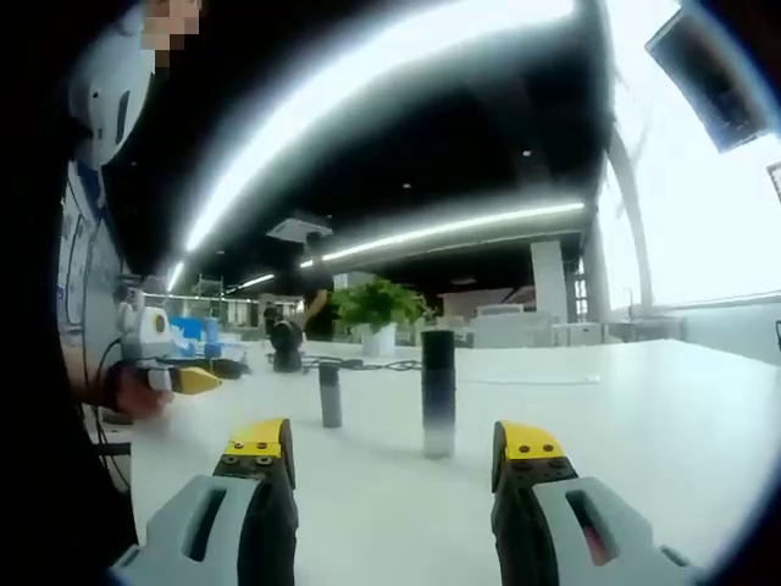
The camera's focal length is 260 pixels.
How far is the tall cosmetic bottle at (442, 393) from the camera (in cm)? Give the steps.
Actual size ≈ 2.9 cm
Endpoints: (422, 393), (454, 393)
Size in the image = 454 − 422 = 32 px
Distance = focal length × actual size ÷ size in the image = 260 × 2.9 ÷ 32 = 23.6 cm
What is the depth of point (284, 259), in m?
4.922
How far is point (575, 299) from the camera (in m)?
4.486
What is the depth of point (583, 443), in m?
0.177
